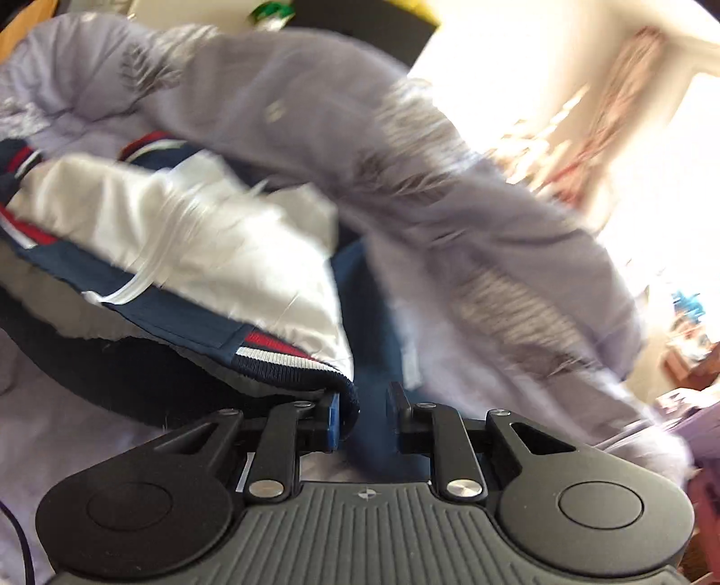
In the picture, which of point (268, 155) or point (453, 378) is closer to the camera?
point (453, 378)

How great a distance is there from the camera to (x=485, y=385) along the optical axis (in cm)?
38.3

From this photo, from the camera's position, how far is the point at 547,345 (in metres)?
0.447

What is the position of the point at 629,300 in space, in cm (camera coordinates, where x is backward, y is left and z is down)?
(-49.8, -50.9, -0.7)

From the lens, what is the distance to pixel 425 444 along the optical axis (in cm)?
8.4

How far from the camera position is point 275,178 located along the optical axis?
1.856 feet

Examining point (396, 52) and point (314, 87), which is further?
point (396, 52)

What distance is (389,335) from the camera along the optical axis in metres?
0.322

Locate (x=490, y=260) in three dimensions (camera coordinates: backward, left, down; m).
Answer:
(-0.538, -0.212, -0.074)

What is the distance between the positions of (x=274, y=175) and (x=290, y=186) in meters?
0.037

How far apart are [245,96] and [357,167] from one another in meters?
0.244

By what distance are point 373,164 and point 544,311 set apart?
14.86 inches

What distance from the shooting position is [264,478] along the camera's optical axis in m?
0.057

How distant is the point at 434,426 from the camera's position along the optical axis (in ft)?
0.262

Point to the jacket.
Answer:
(189, 234)

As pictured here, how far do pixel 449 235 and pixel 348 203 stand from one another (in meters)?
0.192

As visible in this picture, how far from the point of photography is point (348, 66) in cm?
47.4

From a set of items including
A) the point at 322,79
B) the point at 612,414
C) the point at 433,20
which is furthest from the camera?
the point at 433,20

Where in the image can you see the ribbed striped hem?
(287, 355)

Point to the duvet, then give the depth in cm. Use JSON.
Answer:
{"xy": [450, 203], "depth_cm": 53.2}
